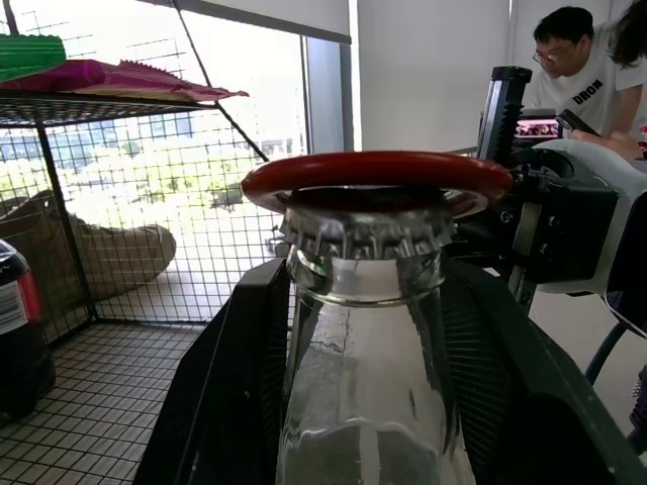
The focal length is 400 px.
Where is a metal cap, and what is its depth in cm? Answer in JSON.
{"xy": [389, 222], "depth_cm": 6.7}
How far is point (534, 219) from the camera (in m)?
0.14
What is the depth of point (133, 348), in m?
0.36
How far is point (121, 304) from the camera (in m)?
0.45
